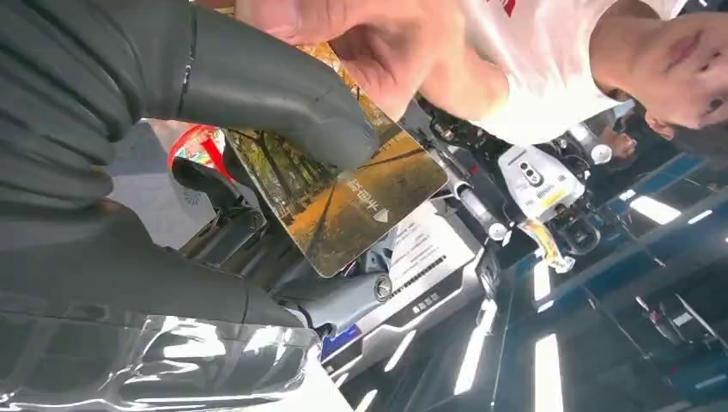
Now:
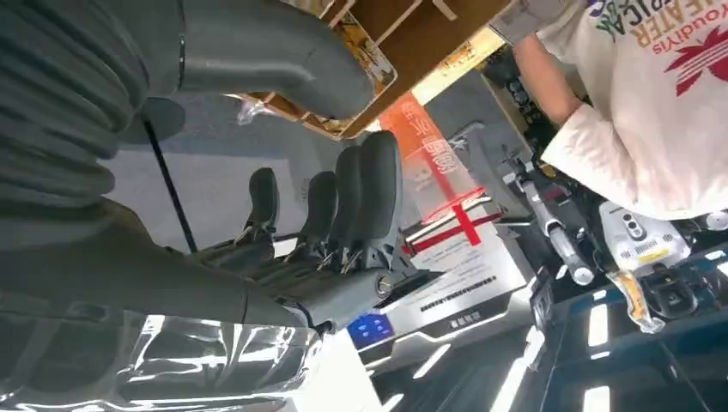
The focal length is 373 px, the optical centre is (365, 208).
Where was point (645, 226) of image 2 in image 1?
[540, 171]
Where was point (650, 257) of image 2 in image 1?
[551, 200]
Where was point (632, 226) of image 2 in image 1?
[529, 173]
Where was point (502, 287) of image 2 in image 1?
[453, 265]
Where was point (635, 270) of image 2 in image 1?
[541, 215]
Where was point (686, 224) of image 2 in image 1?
[576, 162]
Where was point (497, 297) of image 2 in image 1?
[450, 275]
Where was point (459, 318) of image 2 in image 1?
[419, 302]
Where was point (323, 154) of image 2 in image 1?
hidden
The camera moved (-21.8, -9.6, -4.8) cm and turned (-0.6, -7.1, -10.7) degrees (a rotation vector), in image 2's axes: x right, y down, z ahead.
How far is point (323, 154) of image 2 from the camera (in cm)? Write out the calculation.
Match in image 1: hidden, so can't triangulate
Depth by eye: about 143.7 cm
